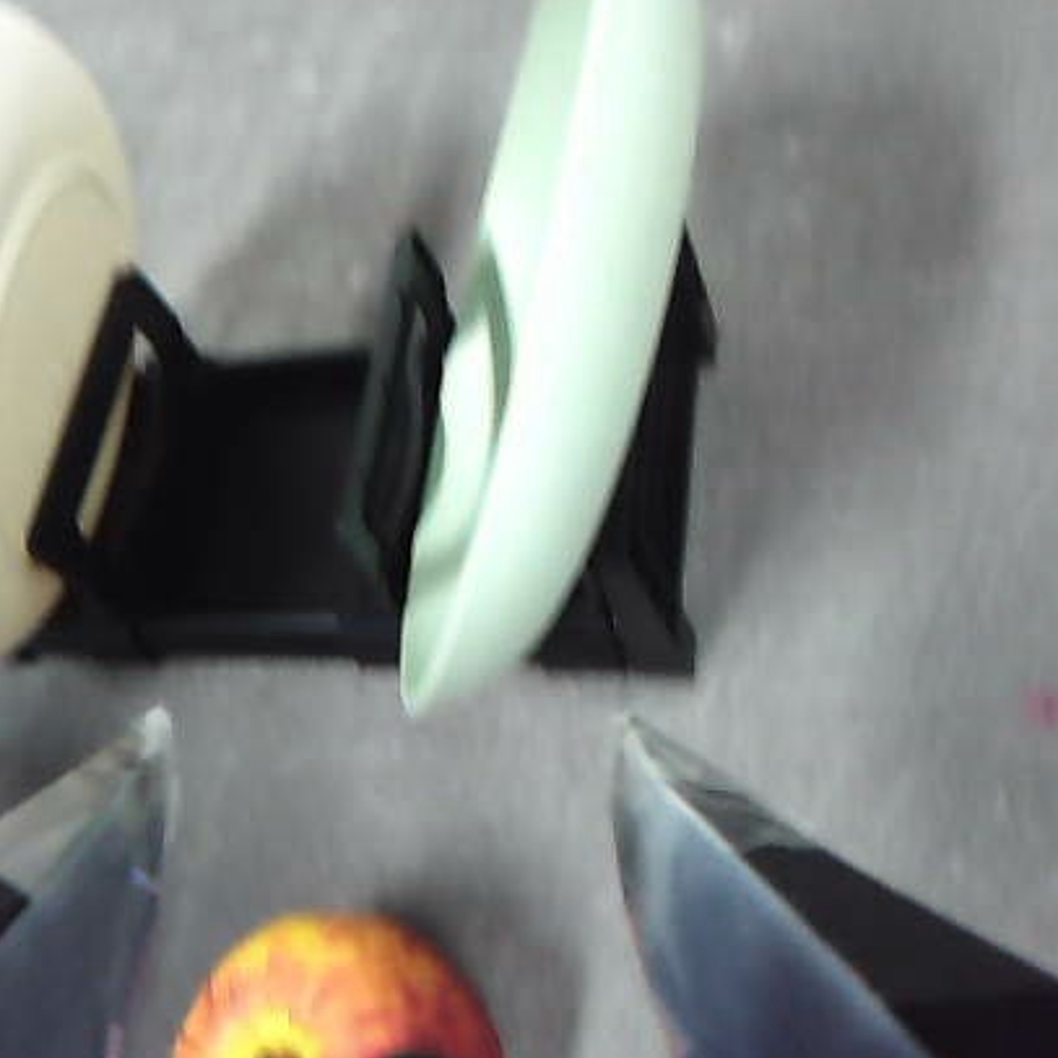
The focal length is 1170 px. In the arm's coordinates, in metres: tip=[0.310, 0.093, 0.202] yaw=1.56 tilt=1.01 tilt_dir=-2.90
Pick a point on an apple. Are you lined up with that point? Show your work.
Apple: at (323, 1038)
Spot straight below the gripper: (674, 1048)
Error right in the picture ≈ -0.065 m
Error up in the picture ≈ -0.005 m
Picture right, in the arm's axes = (cos(yaw), sin(yaw)) = (cos(1.56), sin(1.56)) = (0.011, 1.000)
Picture up, in the arm's axes = (-sin(yaw), cos(yaw)) = (-1.000, 0.011)
Move = error right · picture right + error up · picture up = -0.065 · (0.011, 1.000) + (-0.005) · (-1.000, 0.011) = (0.004, -0.065) m
Target = tip + move = (0.310, 0.093) + (0.004, -0.065) = (0.314, 0.028) m
Distance to move = √(0.004² + (-0.065)²) = 0.065 m
Lined up (within 0.02 m)? 0.065 ≥ 0.02, so no
